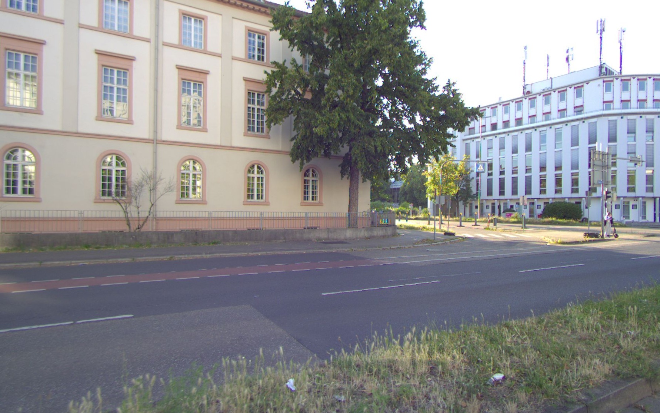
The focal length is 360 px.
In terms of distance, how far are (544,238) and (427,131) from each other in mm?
9234

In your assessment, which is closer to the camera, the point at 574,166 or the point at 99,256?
the point at 99,256

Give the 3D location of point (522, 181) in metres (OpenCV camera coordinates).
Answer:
(33.90, -4.15, 63.86)

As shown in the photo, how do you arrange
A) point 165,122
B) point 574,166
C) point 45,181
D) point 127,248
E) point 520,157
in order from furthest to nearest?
point 520,157, point 574,166, point 165,122, point 45,181, point 127,248

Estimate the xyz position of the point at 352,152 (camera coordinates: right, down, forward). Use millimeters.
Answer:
(1038, -2439, 17253)

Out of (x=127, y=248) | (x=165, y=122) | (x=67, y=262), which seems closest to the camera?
(x=67, y=262)

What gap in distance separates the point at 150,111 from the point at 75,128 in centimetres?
333

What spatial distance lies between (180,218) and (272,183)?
213 inches

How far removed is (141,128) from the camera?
1844cm

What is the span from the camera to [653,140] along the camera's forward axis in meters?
53.1

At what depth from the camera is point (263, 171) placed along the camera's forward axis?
21434 mm

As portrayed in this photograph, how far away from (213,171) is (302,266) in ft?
39.0

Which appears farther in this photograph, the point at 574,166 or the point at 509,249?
the point at 574,166

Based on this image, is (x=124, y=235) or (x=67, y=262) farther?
(x=124, y=235)

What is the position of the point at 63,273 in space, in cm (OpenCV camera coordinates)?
(-638, 155, 883)

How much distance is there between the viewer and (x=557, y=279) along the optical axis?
789cm

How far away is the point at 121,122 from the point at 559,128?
6327cm

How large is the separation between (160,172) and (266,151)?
19.1 ft

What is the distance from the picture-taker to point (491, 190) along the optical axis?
6840 centimetres

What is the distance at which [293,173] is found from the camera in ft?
73.1

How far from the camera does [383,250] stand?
14.5 metres

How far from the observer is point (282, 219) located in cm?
2195

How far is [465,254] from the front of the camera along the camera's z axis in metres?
12.8
